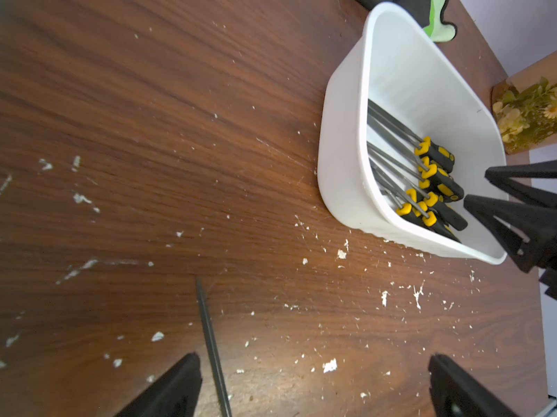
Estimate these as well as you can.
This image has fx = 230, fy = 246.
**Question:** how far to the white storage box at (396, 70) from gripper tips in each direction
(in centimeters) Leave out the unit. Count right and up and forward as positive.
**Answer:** (8.0, 11.1, 19.8)

